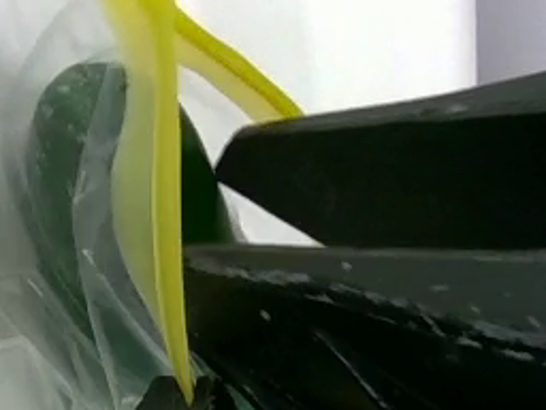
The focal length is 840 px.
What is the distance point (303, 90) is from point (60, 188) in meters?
0.156

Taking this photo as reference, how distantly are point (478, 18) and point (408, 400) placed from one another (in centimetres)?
50.4

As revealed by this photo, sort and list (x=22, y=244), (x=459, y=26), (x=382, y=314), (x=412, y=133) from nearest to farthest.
(x=382, y=314) → (x=412, y=133) → (x=22, y=244) → (x=459, y=26)

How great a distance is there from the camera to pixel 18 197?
0.564 feet

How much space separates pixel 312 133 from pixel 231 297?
0.042 meters

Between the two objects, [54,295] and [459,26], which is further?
[459,26]

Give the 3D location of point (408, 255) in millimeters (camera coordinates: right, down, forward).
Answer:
(18, 7, 115)

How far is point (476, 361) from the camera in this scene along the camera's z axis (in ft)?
0.342

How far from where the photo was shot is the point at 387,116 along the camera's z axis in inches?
5.89

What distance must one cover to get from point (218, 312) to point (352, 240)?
0.042 meters

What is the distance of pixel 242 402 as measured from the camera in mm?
135

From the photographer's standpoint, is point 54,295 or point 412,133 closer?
point 412,133

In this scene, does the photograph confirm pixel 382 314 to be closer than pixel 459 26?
Yes

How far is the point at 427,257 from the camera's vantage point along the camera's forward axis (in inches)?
4.47

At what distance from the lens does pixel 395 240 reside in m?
0.159

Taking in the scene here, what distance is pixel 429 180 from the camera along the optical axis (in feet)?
0.490

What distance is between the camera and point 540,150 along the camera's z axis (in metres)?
0.139

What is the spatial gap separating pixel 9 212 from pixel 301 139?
6.3cm

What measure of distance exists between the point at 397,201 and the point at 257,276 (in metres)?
0.043

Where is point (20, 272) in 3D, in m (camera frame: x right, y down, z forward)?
(-0.054, 0.014, 0.173)

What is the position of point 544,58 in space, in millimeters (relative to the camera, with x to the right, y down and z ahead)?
(175, -93, 576)

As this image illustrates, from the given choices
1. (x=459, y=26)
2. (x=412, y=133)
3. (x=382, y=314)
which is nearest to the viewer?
(x=382, y=314)

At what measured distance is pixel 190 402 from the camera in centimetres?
12.6
